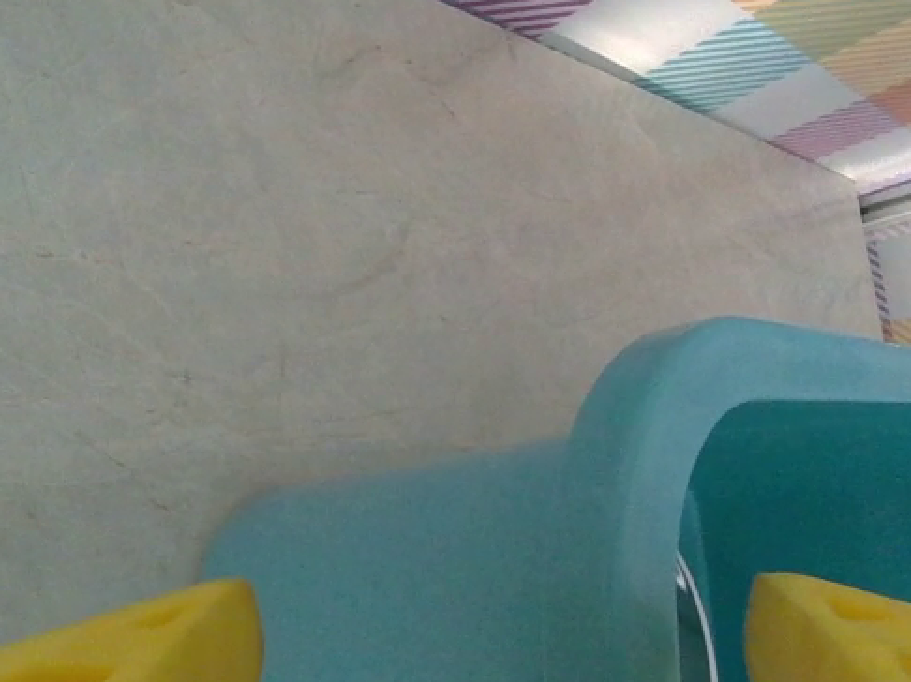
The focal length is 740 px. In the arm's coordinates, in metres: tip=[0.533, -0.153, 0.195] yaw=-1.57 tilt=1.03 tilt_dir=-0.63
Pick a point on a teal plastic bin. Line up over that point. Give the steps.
Teal plastic bin: pixel (475, 624)
Going straight down, the gripper lands at: (81, 595)
Gap right in the image ≈ 0.036 m
Gap up in the image ≈ -0.004 m
Image right, in the arm's axes = (cos(yaw), sin(yaw)) = (cos(-1.57), sin(-1.57)) = (0.001, -1.000)
Image up, in the arm's axes = (-sin(yaw), cos(yaw)) = (1.000, 0.001)
Move = gap right * image right + gap up * image up = 0.036 * (0.001, -1.000) + (-0.004) * (1.000, 0.001) = (-0.004, -0.036) m
Goal = tip + move = (0.533, -0.153) + (-0.004, -0.036) = (0.529, -0.189) m
Distance to move = sqrt((-0.004)^2 + (-0.036)^2) = 0.036 m
Already lined up (within 0.02 m)? 0.036 >= 0.02, so no
